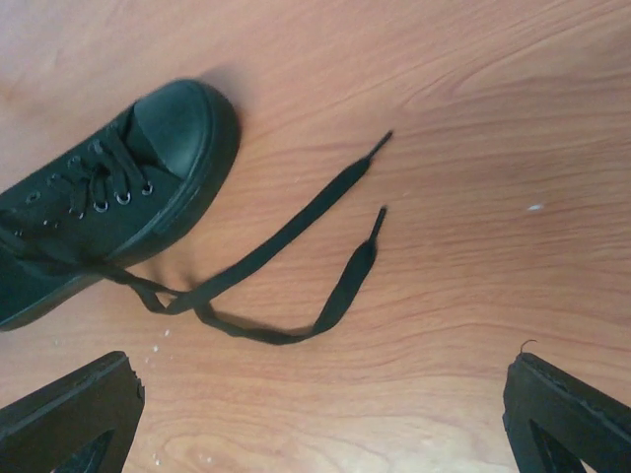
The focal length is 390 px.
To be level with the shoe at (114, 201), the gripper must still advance 15.6 cm.
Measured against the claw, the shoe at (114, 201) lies left.
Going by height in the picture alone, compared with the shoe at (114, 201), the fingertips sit lower.
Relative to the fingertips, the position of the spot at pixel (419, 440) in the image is lower.
